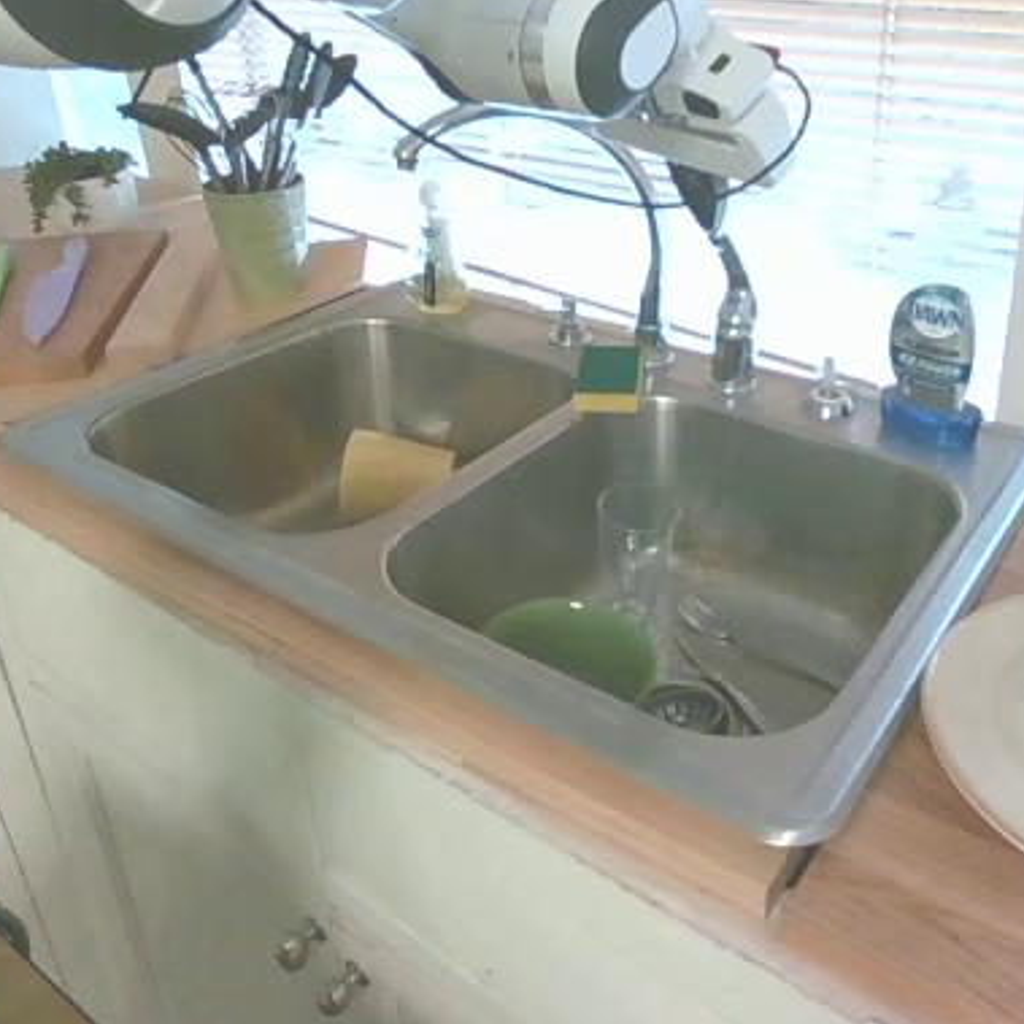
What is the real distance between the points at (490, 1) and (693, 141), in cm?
21.4
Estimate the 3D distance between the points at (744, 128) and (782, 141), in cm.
4.2
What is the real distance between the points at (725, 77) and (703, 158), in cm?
9.1
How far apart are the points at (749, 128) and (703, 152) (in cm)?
7.0
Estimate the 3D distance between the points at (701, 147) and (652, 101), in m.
0.068
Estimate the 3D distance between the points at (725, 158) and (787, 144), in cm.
5.1
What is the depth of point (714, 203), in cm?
94.0
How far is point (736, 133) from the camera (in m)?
0.805
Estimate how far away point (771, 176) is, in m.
0.833
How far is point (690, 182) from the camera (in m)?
0.929
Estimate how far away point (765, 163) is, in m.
0.822
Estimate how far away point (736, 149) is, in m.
0.834
